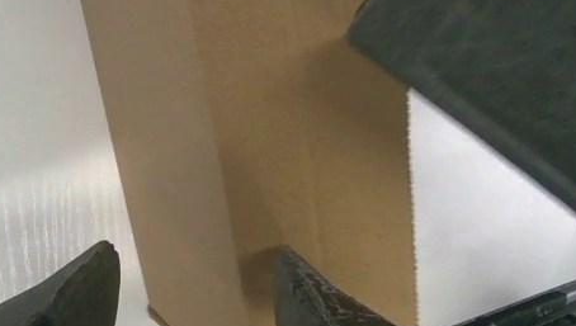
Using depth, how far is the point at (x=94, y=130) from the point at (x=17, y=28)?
around 4.9 cm
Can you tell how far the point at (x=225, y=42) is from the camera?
around 12.5 cm
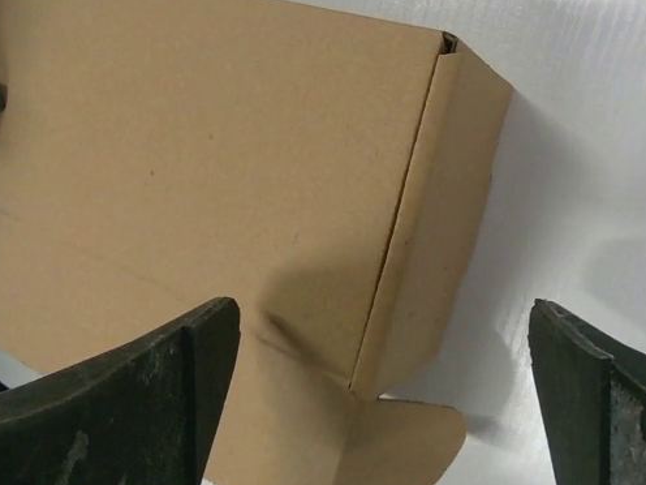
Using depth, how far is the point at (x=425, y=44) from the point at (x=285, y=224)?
around 5.9 cm
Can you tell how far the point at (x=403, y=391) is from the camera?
around 20.0 cm
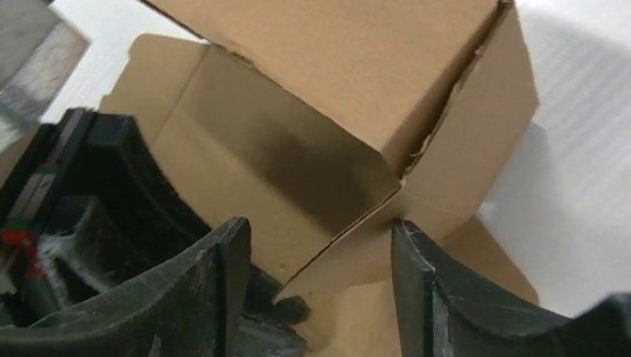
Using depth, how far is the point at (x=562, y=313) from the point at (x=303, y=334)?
around 11.5 cm
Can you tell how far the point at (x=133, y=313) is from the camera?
around 7.8 cm
